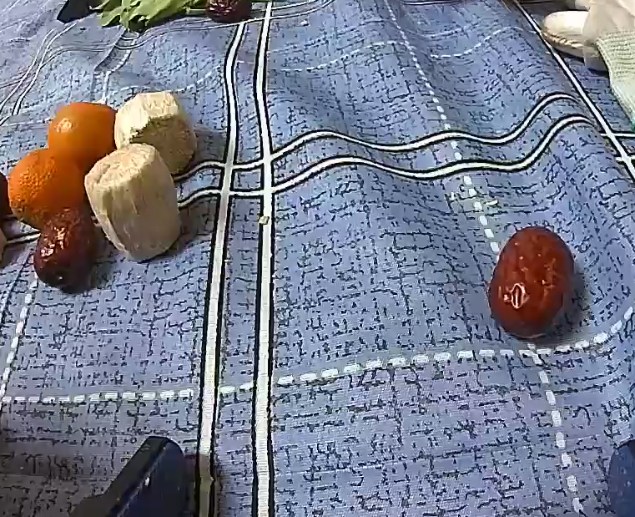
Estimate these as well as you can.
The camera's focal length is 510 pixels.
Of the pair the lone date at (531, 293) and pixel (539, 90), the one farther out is pixel (539, 90).
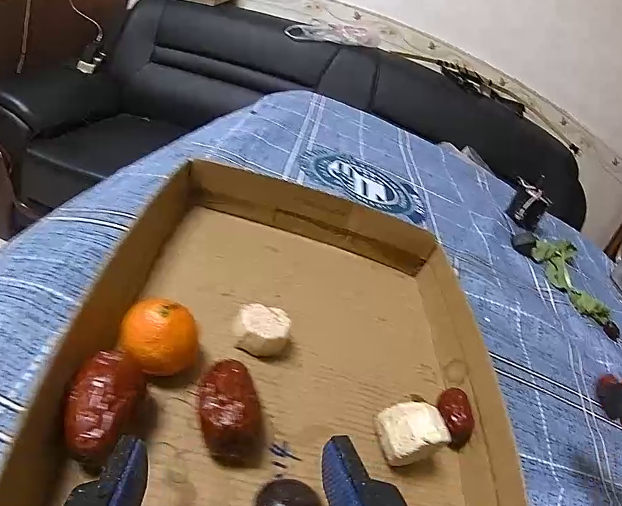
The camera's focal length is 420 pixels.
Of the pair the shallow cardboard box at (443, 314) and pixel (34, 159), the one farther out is pixel (34, 159).
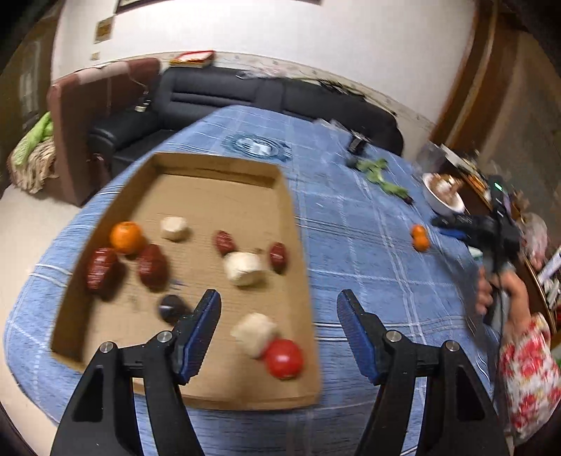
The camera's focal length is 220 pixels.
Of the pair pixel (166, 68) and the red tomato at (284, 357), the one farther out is pixel (166, 68).
